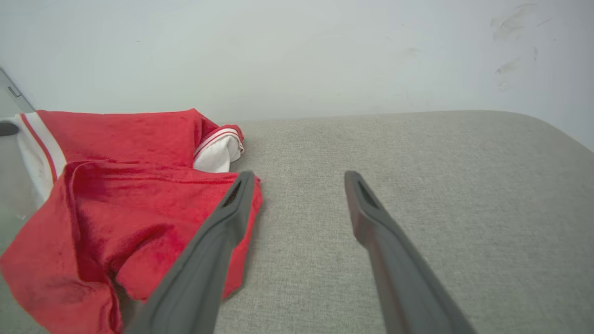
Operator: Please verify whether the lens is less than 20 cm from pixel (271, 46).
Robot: No.
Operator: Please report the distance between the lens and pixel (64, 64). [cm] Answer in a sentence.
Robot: Seen from the camera, pixel (64, 64) lies at a depth of 61.1 cm.
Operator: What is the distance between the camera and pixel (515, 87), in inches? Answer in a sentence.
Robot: The depth of pixel (515, 87) is 19.6 in.
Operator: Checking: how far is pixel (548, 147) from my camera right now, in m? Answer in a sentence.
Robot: Pixel (548, 147) appears at a camera distance of 0.282 m.
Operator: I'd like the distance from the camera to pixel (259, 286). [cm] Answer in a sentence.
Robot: Pixel (259, 286) appears at a camera distance of 18.0 cm.
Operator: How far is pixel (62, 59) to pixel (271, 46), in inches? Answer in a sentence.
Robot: The distance of pixel (62, 59) from pixel (271, 46) is about 24.2 in.
